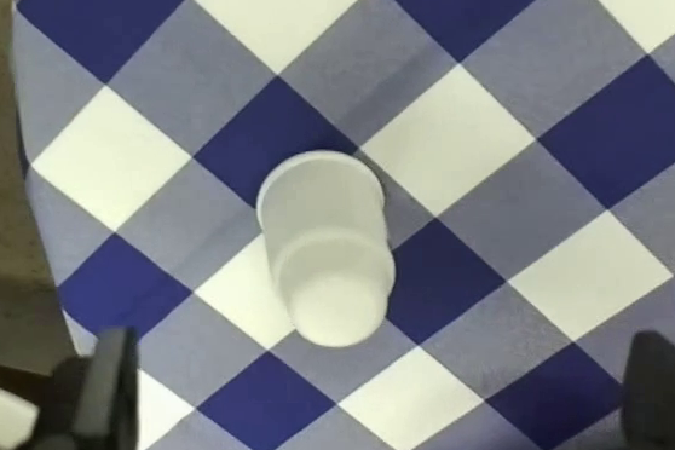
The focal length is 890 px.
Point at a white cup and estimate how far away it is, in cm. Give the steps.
Position in the image: (319, 195)
Endpoints: (269, 259), (386, 239)
Span in the image = sqrt((386 - 269)^2 + (259 - 239)^2) = 119 px
Actual span ≈ 3.8 cm
Depth = focal length * actual span / span in the image = 890 * 3.8 / 119 = 28.4 cm
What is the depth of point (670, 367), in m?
0.146
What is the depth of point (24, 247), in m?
1.222
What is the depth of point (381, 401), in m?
0.388
